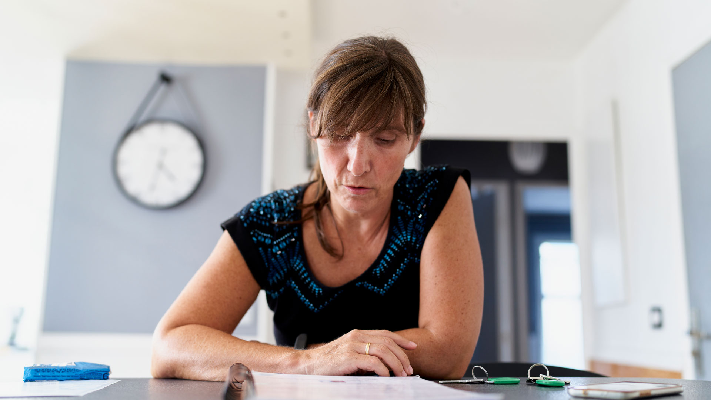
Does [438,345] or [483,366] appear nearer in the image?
[438,345]

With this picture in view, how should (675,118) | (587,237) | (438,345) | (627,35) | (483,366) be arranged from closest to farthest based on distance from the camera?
(438,345), (483,366), (675,118), (627,35), (587,237)

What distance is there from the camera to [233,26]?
3.33m

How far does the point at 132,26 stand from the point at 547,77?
9.50 feet

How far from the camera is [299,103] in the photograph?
3.98 meters

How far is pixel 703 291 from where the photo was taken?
250cm

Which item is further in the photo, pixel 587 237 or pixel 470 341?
pixel 587 237

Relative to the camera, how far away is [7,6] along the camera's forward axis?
10.3ft

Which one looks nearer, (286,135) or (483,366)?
(483,366)

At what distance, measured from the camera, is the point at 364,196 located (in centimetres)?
115

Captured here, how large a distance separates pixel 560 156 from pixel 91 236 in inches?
178

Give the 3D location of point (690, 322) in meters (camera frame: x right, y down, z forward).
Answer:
(1.55, 0.57, 2.58)

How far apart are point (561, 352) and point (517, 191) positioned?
7.72 ft

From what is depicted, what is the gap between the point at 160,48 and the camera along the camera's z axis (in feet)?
12.1

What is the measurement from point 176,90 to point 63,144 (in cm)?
82

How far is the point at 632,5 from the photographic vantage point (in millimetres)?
3301

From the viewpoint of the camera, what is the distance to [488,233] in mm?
5438

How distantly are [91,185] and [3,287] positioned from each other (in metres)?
1.10

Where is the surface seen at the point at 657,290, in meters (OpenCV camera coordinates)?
(1.59, 0.48, 2.93)

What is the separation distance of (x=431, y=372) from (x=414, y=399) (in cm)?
50

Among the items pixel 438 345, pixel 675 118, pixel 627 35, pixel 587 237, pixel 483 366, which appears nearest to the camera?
pixel 438 345

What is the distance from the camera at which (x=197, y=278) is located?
3.85 ft

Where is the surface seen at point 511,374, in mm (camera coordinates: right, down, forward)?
(365, 408, 1304)
